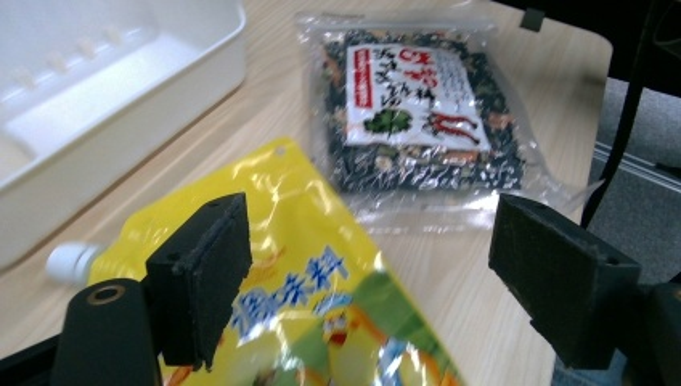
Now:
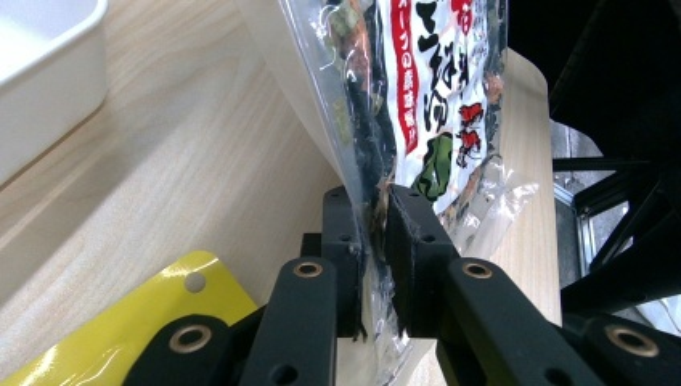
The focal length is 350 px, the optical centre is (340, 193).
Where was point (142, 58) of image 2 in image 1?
[264, 62]
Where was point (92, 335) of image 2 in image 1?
[231, 169]
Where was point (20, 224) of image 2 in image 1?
[204, 136]
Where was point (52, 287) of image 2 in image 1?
[216, 161]
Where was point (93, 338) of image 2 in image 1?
[232, 171]
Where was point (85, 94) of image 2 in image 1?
[234, 73]
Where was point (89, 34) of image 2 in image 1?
[236, 37]
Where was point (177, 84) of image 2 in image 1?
[282, 72]
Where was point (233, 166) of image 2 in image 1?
[311, 111]
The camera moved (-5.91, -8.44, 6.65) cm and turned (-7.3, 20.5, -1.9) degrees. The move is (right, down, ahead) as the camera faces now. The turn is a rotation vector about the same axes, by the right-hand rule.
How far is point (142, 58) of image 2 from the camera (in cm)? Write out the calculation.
In image 1: (264, 62)
Lens distortion: small
With the camera's turn undone = (264, 62) rotated by (7.3, -20.5, 1.9) degrees = (111, -25)
Shift in y = -25 - 58 = -83 px
Pixels from centre = -25 - 193 = -218 px
Depth = (focal length * move down - pixels from centre * move ahead) / shift = (350 * (-8.44) - (-218) * 6.65) / (-83) = (-2954 - (-1449.7)) / (-83) = -1504.3 / (-83) = 18.1 cm
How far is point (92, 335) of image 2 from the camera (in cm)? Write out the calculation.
In image 1: (231, 169)
Lens distortion: small
With the camera's turn undone = (231, 169) rotated by (7.3, -20.5, 1.9) degrees = (66, 106)
Shift in y = 106 - 335 = -229 px
Pixels from centre = 106 - 193 = -87 px
Depth = (focal length * move down - pixels from centre * move ahead) / shift = (350 * (-8.44) - (-87) * 6.65) / (-229) = (-2954 - (-578.55)) / (-229) = -2375.45 / (-229) = 10.4 cm
